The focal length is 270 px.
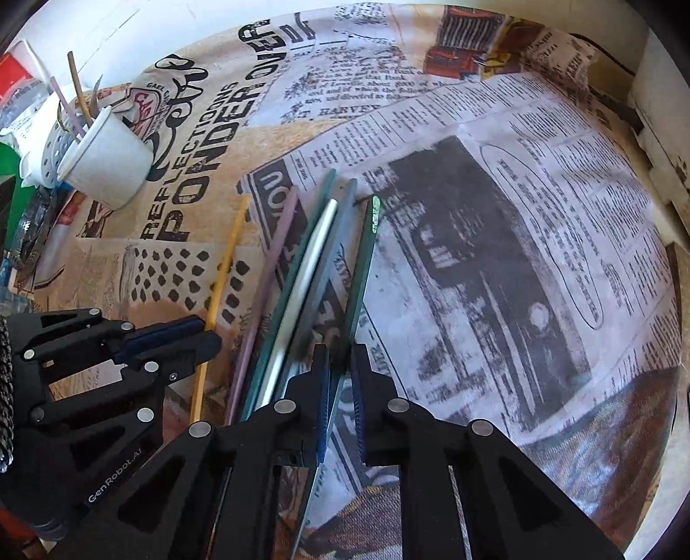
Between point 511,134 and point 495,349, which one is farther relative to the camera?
point 511,134

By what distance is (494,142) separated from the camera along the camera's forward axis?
5.74 inches

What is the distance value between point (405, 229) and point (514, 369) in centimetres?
9.1

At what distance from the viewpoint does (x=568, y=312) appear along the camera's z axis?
10.8cm

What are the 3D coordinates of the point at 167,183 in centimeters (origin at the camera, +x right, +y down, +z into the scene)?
(-16.2, -9.0, 20.1)

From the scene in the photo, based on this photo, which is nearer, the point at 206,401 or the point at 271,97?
the point at 206,401

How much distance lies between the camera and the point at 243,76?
0.787 feet

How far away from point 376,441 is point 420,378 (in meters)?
0.056

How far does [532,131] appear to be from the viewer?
14.4 cm

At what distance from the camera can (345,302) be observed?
0.133 meters

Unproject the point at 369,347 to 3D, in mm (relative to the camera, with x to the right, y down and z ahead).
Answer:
(12, 32, 126)

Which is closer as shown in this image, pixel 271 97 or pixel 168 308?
pixel 168 308

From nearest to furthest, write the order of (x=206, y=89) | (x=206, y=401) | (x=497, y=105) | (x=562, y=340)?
(x=562, y=340), (x=206, y=401), (x=497, y=105), (x=206, y=89)

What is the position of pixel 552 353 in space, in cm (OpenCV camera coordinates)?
(10.5, 3.6, 10.4)

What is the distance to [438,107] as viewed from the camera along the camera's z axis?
0.163 metres

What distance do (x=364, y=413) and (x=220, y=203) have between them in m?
0.167

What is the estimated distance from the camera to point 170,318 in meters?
0.155

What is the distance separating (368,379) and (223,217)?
0.469 feet

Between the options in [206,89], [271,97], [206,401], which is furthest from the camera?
[206,89]

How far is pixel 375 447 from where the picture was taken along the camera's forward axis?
6.5 centimetres

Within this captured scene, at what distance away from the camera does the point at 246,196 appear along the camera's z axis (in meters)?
0.170

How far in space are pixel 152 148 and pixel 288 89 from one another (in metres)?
0.181

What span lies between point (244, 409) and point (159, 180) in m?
0.226
